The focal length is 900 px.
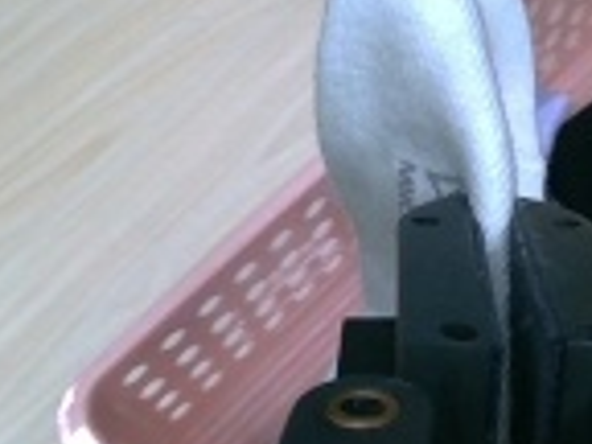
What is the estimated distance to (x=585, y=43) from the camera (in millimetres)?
367

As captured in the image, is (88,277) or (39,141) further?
(39,141)

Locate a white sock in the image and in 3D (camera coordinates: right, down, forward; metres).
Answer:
(421,51), at (0.017, -0.023, 0.119)

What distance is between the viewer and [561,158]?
12.87 inches

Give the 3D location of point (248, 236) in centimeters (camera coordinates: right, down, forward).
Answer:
(-1.3, 0.5, 27.4)

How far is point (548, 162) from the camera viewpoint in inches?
13.04

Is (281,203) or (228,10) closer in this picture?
(281,203)

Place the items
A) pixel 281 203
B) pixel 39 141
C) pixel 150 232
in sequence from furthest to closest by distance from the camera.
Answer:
pixel 39 141 → pixel 150 232 → pixel 281 203

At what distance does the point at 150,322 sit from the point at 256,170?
12.3cm

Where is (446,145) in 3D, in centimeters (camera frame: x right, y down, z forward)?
(2.1, -1.0, 12.3)

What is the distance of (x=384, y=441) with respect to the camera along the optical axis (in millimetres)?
70

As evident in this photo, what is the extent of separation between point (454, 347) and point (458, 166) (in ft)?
0.147

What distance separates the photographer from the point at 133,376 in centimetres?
27.8

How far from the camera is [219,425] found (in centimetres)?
33.2

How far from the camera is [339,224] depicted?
0.311 m

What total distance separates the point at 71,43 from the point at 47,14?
21 mm

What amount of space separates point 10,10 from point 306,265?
0.667 feet

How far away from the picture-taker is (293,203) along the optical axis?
27.9 centimetres
